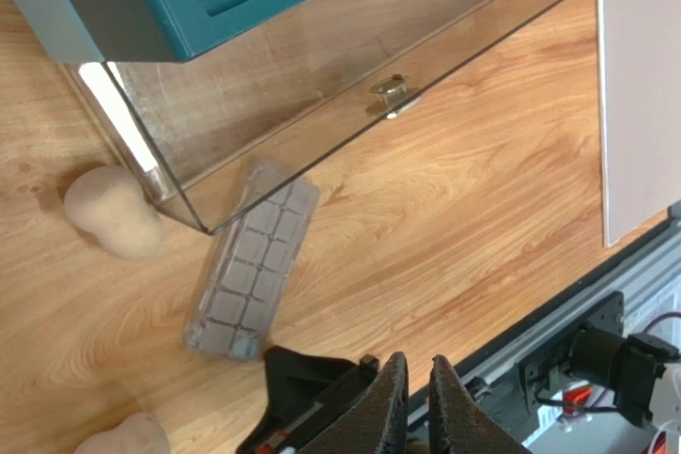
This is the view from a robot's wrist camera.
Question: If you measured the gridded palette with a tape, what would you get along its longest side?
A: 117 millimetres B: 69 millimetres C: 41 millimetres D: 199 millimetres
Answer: A

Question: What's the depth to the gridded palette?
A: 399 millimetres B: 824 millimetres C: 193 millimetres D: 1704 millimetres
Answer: A

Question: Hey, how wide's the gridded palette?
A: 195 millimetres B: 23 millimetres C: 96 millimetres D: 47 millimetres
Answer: D

